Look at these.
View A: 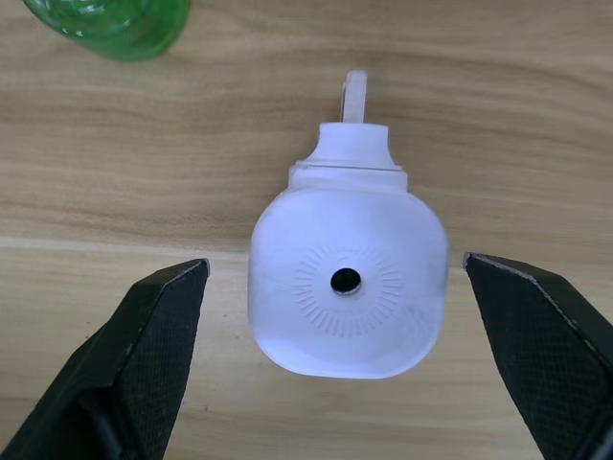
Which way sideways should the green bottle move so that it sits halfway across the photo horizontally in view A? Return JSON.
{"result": "right"}
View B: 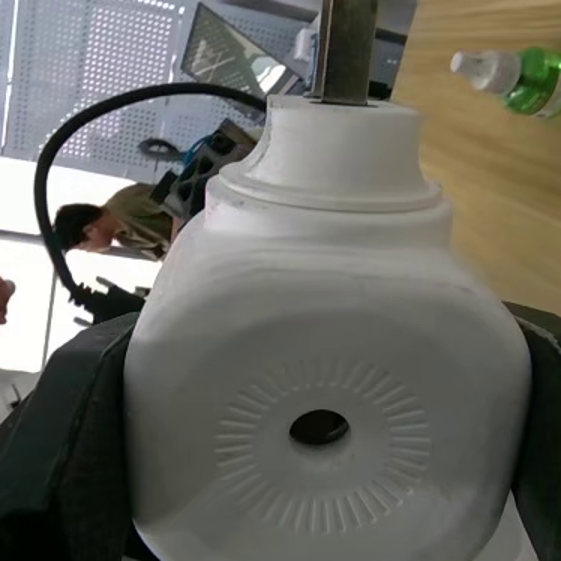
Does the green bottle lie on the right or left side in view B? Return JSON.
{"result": "right"}
